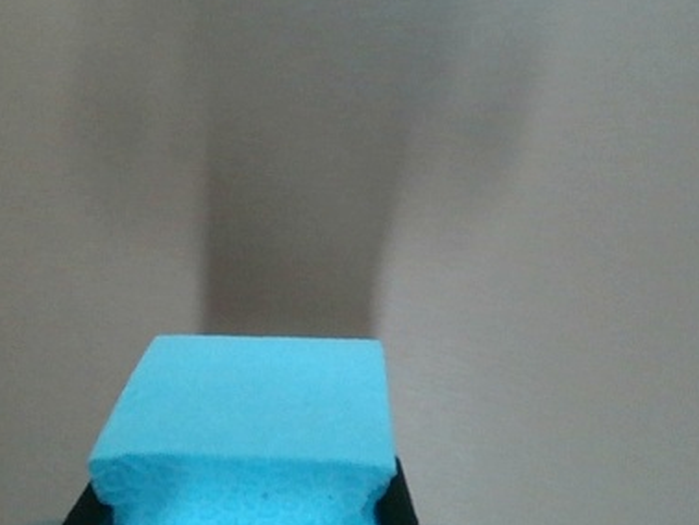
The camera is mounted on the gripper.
Q: Tell me how far into the scene the light blue block at (241, 503) sits, measured from the camera. Measure in m.
A: 0.129m, roughly.
Q: Is it the spot at (361, 476) or the spot at (568, 121) that's farther from the camera?
A: The spot at (568, 121), it's more distant.
Q: How far is the spot at (568, 121) to the spot at (642, 291) in m?
A: I get 0.062m.
